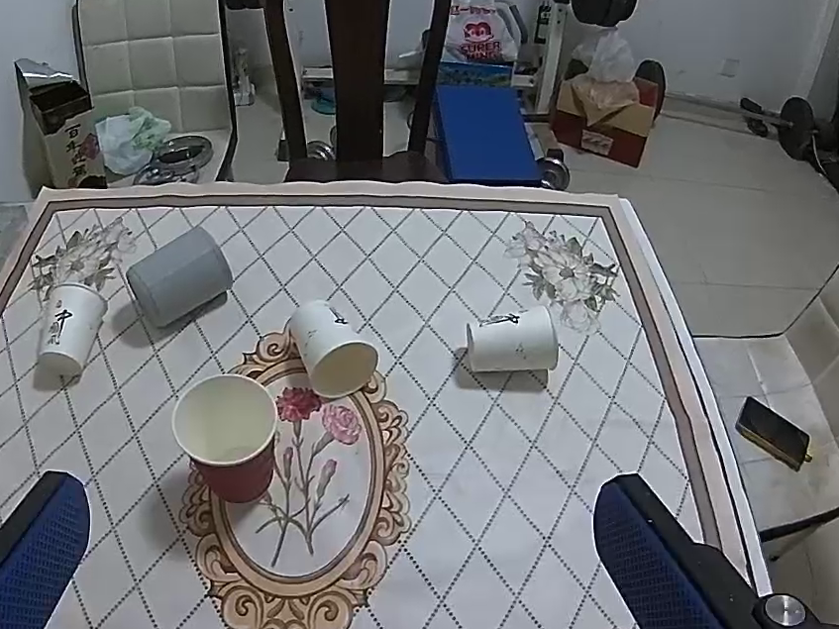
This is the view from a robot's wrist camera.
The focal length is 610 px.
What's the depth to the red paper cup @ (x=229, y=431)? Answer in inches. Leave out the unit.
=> 20
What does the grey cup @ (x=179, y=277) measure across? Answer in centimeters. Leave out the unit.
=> 11
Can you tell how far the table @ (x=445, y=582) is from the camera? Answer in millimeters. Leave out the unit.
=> 500
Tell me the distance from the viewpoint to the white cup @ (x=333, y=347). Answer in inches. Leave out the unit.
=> 24
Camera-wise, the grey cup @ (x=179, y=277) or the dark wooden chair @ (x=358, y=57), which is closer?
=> grey cup
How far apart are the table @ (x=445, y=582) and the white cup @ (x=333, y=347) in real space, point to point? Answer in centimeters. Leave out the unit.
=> 25
